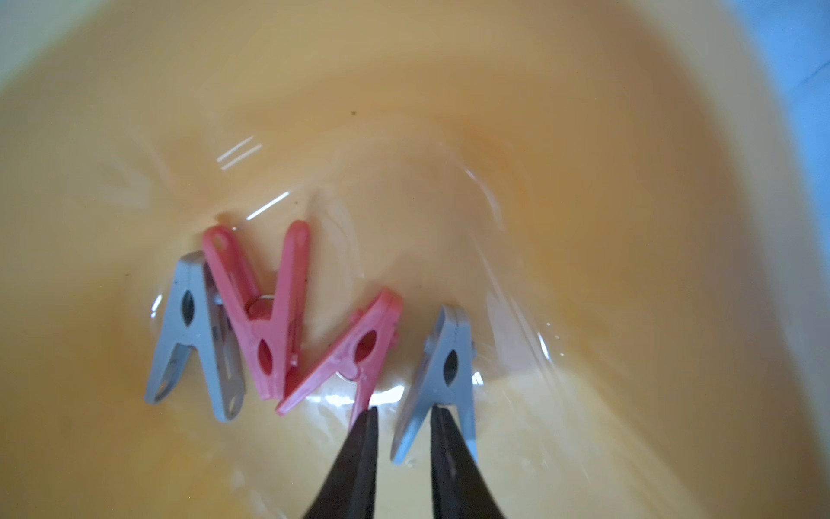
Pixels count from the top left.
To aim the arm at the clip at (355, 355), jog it 0.7 inches left and 0.7 inches up.
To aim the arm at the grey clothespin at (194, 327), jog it 2.8 inches left and 1.0 inches up.
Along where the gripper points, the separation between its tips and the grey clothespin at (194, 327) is 0.6 inches.
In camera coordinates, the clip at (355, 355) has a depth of 3.8 inches.
